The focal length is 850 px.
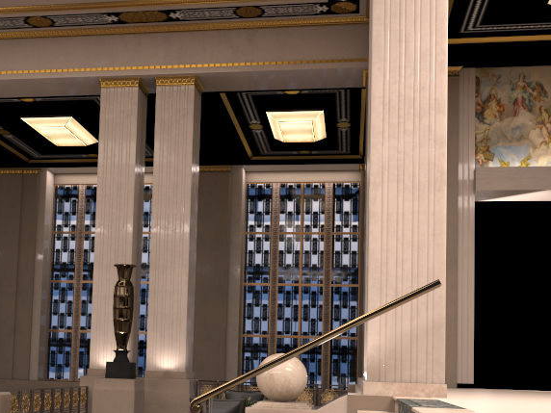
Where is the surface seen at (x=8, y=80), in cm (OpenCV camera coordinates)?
(-494, -234, 1562)

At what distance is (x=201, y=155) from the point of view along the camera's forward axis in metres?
21.0

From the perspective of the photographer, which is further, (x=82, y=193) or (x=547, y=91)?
(x=82, y=193)

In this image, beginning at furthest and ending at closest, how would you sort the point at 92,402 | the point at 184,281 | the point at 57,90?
the point at 57,90
the point at 184,281
the point at 92,402

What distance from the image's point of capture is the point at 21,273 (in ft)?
72.1

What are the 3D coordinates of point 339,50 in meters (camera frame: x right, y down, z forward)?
(1.07, -2.64, 15.08)

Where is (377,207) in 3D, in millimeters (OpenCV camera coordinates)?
(944, 19, 8148)

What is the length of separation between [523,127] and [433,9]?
22.5ft

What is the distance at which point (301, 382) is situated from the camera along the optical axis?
26.7 feet

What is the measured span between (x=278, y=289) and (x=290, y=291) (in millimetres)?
302

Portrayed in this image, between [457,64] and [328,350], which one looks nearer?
[457,64]

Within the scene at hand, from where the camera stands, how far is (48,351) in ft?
72.6

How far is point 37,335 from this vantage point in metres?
21.7

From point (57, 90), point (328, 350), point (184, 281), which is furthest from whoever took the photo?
point (328, 350)

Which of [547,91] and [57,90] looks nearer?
[547,91]

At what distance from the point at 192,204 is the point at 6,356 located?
30.8ft

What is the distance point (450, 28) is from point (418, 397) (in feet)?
25.0

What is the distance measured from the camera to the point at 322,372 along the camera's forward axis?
21405 mm

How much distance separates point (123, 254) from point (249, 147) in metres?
6.66

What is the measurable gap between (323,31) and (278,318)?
886 cm

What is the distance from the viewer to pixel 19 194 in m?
22.3

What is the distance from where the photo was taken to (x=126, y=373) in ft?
42.7

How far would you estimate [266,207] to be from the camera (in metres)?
22.4
